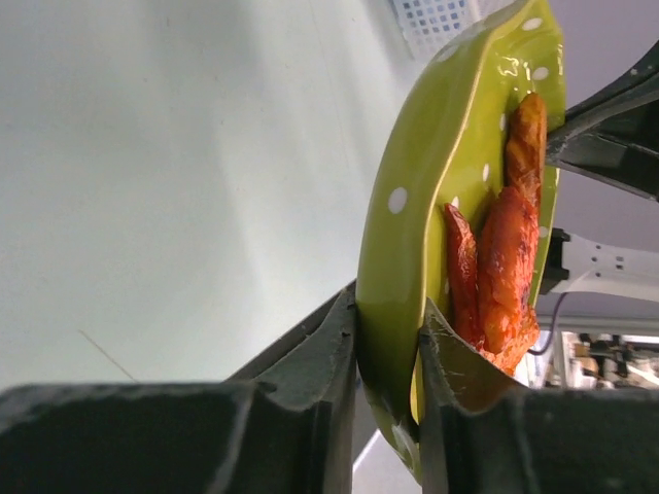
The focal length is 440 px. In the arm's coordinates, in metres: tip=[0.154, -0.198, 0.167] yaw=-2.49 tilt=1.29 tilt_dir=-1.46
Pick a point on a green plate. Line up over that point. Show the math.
Green plate: pixel (441, 155)
Where the gripper would land: (120, 300)
Gap right in the picture ≈ -0.022 m (as if seen from straight overhead; perspective puts the point's pixel right of the landing spot)
Gap up in the picture ≈ 0.041 m
Picture right, in the arm's axes = (cos(yaw), sin(yaw)) = (cos(-2.49), sin(-2.49)) = (-0.795, -0.606)
Picture up, in the arm's axes = (-sin(yaw), cos(yaw)) = (0.606, -0.795)
Move = gap right × picture right + gap up × picture up = -0.022 × (-0.795, -0.606) + 0.041 × (0.606, -0.795) = (0.042, -0.019) m
New position = tip + move = (0.154, -0.198) + (0.042, -0.019) = (0.196, -0.217) m
Distance to move = √(0.042² + (-0.019)²) = 0.046 m
Lined up already (within 0.02 m)? 0.046 ≥ 0.02, so no
